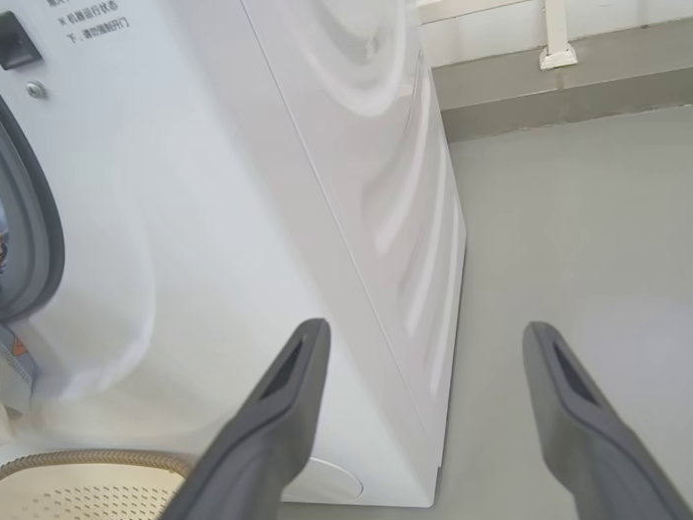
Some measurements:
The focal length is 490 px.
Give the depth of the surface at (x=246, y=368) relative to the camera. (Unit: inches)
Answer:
12.9
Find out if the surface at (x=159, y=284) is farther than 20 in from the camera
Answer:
no
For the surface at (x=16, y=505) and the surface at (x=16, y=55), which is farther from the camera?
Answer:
surface at (x=16, y=505)
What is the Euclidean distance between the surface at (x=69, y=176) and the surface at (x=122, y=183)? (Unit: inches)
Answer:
1.9
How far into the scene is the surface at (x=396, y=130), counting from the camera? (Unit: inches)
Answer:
16.3
